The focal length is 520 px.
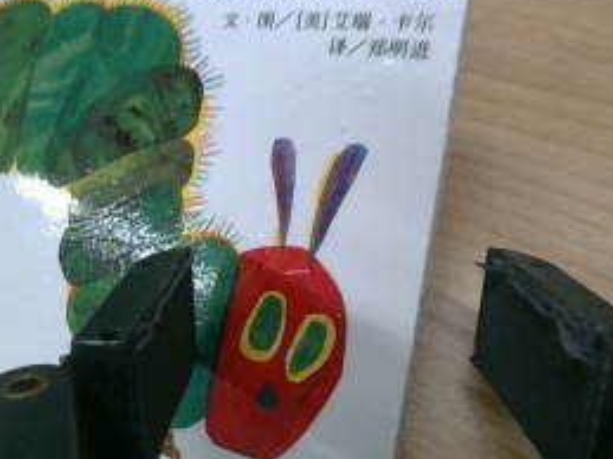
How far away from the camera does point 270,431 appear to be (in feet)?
0.33

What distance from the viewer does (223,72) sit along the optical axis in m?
0.11

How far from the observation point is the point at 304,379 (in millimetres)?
99

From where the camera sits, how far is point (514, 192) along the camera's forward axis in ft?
0.43

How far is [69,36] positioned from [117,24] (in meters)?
0.01

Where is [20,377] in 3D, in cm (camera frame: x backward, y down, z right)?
(-6.2, 1.8, -3.6)

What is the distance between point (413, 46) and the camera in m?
0.10

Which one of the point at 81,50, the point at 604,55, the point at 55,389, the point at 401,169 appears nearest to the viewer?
the point at 55,389

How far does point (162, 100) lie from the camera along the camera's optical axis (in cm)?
11.3

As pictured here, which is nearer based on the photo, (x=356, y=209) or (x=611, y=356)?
(x=611, y=356)

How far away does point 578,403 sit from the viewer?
0.218ft

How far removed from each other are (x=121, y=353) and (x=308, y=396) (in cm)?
4.7

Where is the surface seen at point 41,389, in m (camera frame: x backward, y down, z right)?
(-0.060, 0.019, -0.032)

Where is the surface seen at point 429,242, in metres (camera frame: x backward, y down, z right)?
(-0.094, 0.002, 0.022)

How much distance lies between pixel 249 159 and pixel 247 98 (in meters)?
0.01

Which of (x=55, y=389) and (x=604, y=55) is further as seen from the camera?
(x=604, y=55)

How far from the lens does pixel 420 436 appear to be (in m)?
0.11

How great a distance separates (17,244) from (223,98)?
0.06m

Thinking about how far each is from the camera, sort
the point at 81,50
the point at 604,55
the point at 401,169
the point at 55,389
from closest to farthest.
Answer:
the point at 55,389 → the point at 401,169 → the point at 81,50 → the point at 604,55

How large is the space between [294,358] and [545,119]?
0.09 metres

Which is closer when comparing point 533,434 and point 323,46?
point 533,434

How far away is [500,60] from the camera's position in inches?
5.85
